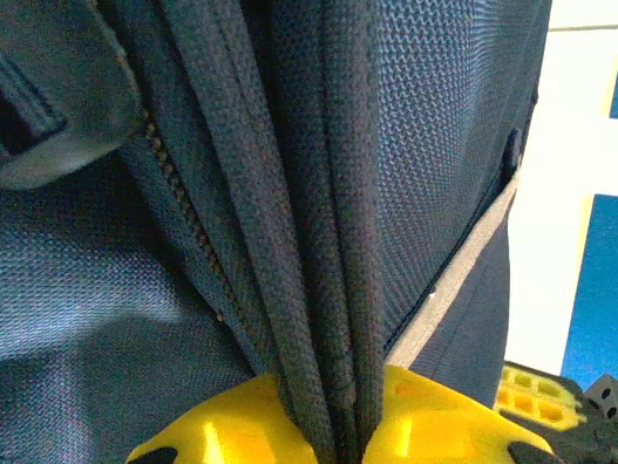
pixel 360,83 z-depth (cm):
6.3
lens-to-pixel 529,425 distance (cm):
19.5
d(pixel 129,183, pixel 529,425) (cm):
19.1
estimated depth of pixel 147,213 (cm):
9.3
